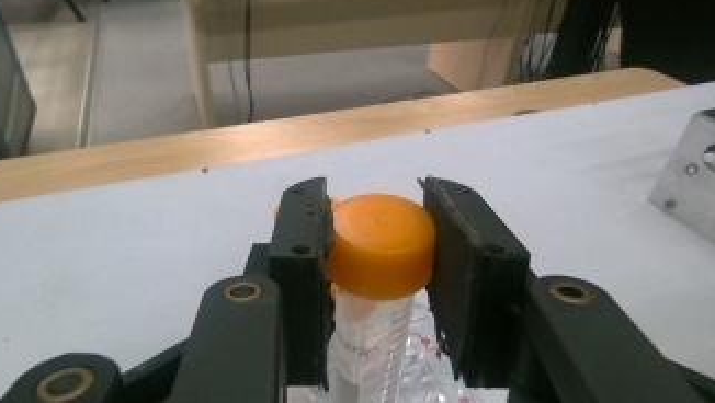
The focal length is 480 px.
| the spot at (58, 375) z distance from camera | 0.06 m |
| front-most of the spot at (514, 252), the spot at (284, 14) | the spot at (514, 252) |
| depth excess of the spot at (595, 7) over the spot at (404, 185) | 1.02 m |
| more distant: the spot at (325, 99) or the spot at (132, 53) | the spot at (132, 53) |
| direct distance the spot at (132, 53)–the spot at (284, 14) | 1.36 m |
